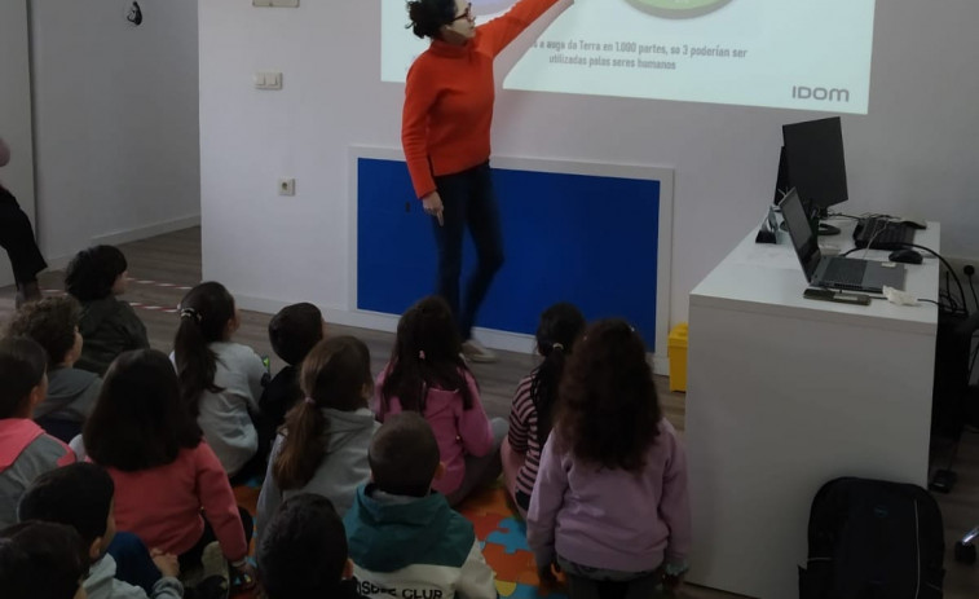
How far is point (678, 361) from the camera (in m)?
4.426
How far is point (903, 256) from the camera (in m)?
3.391
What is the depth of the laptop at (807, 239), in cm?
310.4
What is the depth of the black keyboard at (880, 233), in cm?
371.9
